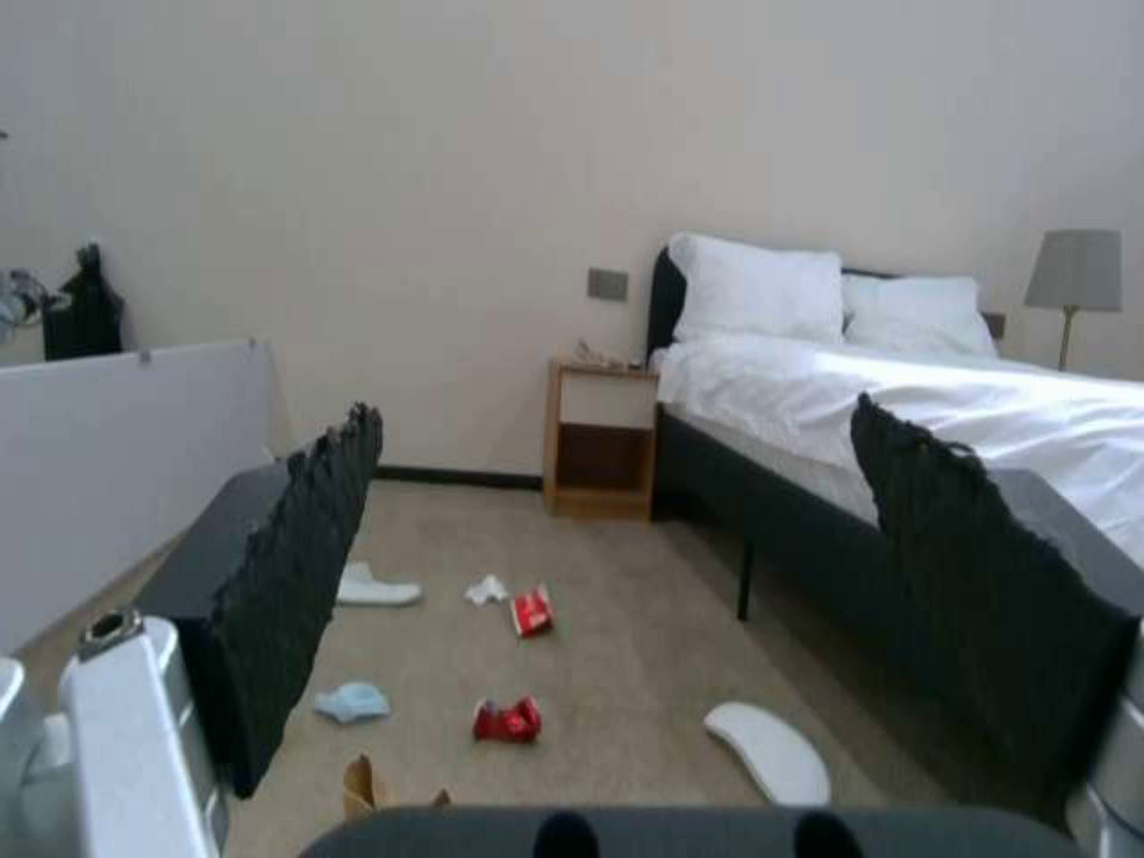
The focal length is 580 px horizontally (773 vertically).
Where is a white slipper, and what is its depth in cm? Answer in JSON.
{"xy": [784, 764], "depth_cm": 98.0}
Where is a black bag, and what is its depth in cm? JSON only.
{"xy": [85, 314], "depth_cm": 213.5}
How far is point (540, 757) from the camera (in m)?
1.010
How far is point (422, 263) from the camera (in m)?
2.363
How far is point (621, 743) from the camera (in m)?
1.064
